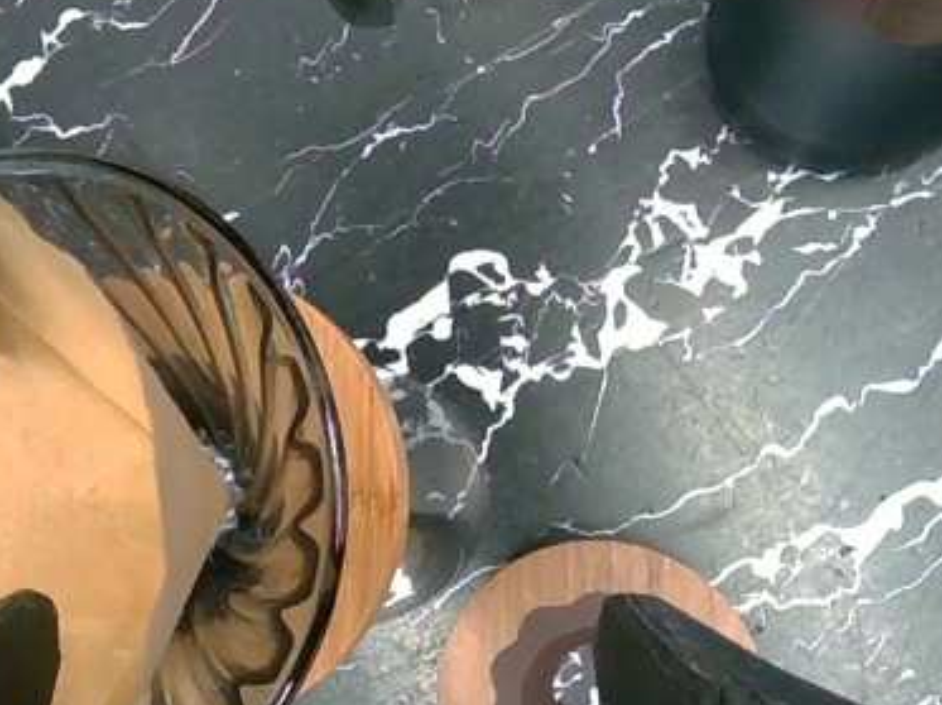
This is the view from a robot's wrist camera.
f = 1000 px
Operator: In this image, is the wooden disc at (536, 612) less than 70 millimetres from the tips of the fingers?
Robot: no
